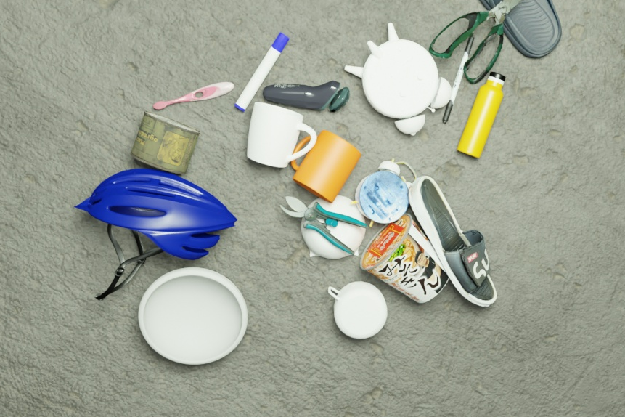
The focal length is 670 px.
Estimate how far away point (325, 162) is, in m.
1.08
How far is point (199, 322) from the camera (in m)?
1.11
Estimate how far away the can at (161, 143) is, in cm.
107.5
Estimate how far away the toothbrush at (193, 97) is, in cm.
110.1
